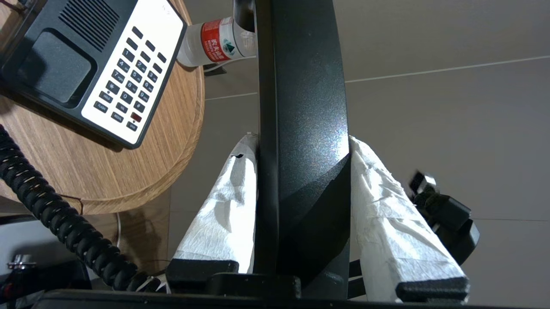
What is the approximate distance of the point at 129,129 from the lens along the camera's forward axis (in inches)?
13.61

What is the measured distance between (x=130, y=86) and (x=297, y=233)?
1.080 feet

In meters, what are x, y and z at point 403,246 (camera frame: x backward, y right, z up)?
(-0.066, 0.030, -0.021)

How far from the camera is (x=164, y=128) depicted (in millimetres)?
453

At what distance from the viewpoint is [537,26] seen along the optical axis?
74.1cm

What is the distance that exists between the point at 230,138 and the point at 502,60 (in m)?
1.012

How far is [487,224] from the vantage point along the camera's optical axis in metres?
0.869

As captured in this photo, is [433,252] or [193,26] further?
[193,26]

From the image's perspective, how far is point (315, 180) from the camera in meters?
0.097

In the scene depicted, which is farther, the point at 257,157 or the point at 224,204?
the point at 257,157

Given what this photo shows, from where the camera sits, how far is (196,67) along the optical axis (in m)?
0.536

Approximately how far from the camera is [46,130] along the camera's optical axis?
0.285 m

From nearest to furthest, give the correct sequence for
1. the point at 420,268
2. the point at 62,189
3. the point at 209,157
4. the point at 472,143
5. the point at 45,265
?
the point at 420,268, the point at 62,189, the point at 45,265, the point at 472,143, the point at 209,157

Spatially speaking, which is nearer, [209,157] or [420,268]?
[420,268]

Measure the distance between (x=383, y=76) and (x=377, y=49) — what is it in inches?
7.72

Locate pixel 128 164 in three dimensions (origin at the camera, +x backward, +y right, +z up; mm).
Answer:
(-382, -204, -9)

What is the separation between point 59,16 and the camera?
264mm

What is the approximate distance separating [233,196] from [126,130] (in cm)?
31.8

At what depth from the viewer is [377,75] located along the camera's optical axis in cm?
102.5

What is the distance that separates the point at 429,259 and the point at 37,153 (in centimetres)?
35.0

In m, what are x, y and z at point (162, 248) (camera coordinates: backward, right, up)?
(-1.282, -0.531, -0.420)

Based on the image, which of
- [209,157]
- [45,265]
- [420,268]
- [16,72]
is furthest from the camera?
[209,157]

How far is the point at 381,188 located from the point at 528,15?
93.7 centimetres
